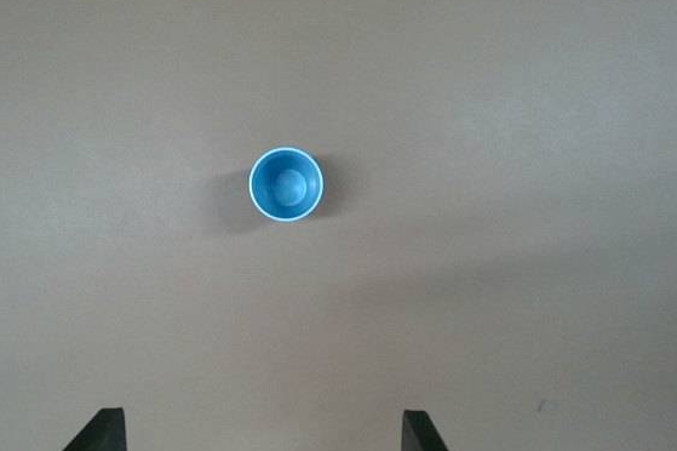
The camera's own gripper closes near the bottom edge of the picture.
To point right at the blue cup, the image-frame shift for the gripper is up.
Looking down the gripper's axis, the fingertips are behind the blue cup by 43.0 cm.
